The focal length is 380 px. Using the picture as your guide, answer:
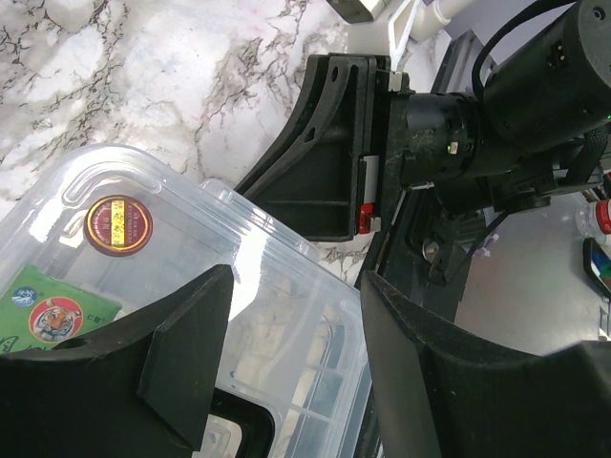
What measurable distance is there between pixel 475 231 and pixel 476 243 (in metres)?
0.02

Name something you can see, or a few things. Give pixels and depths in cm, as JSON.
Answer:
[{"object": "green packet", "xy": [46, 310], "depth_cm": 12.2}, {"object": "round red tin", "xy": [119, 226], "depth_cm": 14.2}]

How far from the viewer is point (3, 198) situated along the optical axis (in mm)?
222

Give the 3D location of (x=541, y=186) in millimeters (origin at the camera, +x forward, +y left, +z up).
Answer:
(261, -165, 33)

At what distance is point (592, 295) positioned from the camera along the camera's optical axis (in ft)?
2.25

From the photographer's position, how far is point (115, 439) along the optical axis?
0.216ft

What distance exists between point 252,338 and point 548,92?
177mm

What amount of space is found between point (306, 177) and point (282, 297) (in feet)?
0.24

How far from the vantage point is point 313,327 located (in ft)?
0.58

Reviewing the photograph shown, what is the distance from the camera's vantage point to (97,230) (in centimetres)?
13.7

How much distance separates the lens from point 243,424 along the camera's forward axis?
14.4cm

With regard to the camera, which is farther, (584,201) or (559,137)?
(584,201)

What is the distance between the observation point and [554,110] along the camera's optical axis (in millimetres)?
178

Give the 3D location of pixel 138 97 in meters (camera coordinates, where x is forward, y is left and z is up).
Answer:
(0.281, 0.128, 0.103)

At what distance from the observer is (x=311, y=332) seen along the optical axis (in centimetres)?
17.5

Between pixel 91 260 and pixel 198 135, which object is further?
pixel 198 135

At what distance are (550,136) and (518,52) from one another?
0.155 ft

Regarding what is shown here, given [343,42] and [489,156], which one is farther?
[343,42]
